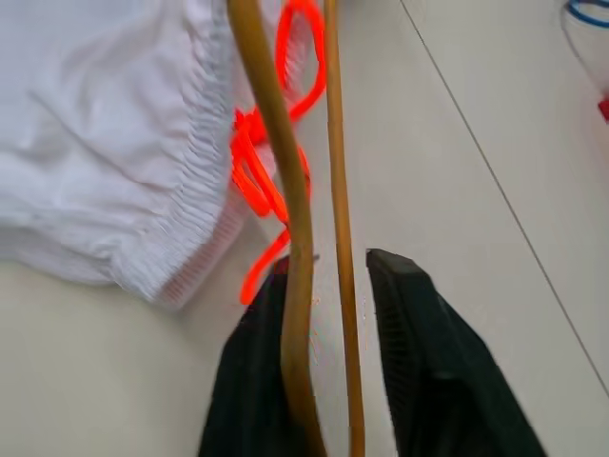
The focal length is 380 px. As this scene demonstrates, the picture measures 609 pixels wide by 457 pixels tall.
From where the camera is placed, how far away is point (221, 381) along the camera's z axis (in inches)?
2.37

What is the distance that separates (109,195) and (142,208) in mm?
15

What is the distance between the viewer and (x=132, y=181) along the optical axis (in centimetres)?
16.5

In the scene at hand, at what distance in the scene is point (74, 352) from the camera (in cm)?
15.6

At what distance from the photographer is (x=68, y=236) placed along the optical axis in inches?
6.17

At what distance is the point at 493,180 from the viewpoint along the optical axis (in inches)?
12.09

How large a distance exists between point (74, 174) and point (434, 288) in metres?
0.154

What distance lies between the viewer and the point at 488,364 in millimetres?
63

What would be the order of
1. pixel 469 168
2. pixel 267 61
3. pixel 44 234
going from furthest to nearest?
pixel 469 168 → pixel 44 234 → pixel 267 61

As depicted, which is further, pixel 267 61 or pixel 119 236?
pixel 119 236

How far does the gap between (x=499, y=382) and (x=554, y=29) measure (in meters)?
0.488

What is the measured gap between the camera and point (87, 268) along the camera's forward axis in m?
0.158

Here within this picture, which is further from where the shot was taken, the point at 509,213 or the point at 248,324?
the point at 509,213

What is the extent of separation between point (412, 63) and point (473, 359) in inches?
10.98

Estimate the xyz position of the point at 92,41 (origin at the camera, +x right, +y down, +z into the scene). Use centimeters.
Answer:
(-9.6, -8.7, 17.1)

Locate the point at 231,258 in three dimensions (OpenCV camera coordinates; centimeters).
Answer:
(-3.4, 1.4, 18.6)

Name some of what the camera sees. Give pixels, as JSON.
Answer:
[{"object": "neon-orange drawstring", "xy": [257, 169]}]

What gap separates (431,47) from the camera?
307 millimetres
